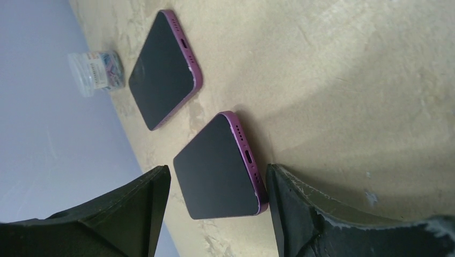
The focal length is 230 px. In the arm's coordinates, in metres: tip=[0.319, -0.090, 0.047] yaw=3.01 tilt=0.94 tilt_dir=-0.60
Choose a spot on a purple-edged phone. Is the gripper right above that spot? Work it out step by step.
Purple-edged phone: pixel (218, 176)
Going straight down, the gripper lands at: (234, 162)
Gap right in the picture: about -0.019 m
Gap up in the picture: about -0.023 m
Picture right, in the arm's axes = (cos(yaw), sin(yaw)) = (cos(3.01), sin(3.01)) = (-0.991, 0.131)
Picture up, in the arm's axes = (-sin(yaw), cos(yaw)) = (-0.131, -0.991)
Move = gap right * picture right + gap up * picture up = -0.019 * (-0.991, 0.131) + (-0.023) * (-0.131, -0.991) = (0.022, 0.020) m
Goal = tip + move = (0.319, -0.090) + (0.022, 0.020) = (0.341, -0.070) m
Length of the move = sqrt(0.022^2 + 0.020^2) = 0.030 m
Lined up (within 0.02 m)? 0.030 >= 0.02, so no
